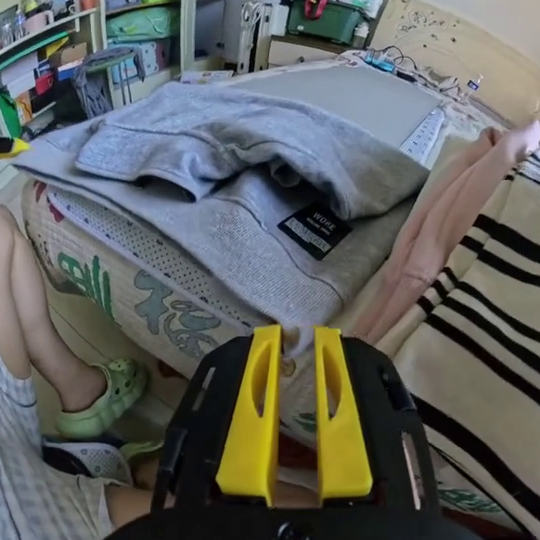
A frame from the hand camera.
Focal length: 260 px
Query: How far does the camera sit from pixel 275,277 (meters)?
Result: Roughly 0.279 m
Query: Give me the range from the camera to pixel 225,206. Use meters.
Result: Roughly 0.322 m
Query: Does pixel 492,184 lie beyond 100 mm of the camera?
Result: Yes
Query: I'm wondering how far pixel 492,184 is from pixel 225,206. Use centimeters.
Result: Roughly 31.1 cm
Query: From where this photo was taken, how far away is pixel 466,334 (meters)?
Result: Roughly 0.161 m
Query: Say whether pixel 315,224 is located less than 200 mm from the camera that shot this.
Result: No
